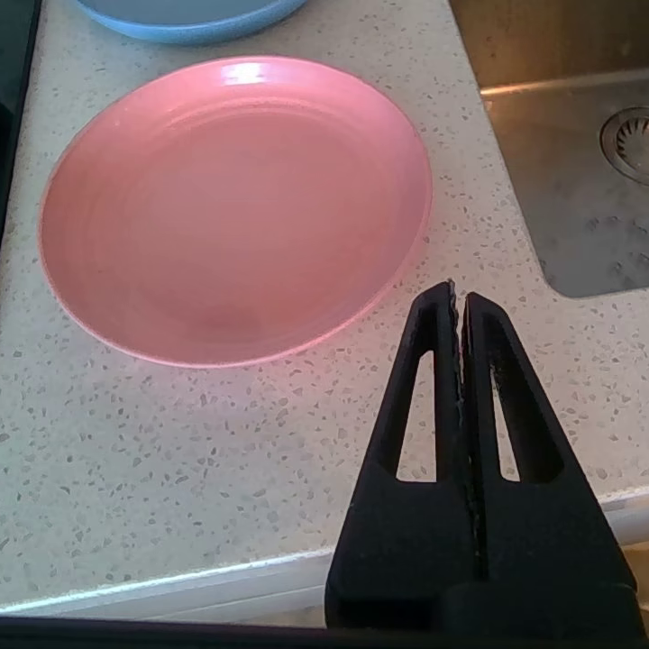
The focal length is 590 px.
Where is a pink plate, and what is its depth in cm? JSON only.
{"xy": [236, 207], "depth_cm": 34.3}
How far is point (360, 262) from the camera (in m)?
0.307
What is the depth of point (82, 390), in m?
0.290
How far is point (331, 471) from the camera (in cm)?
27.1
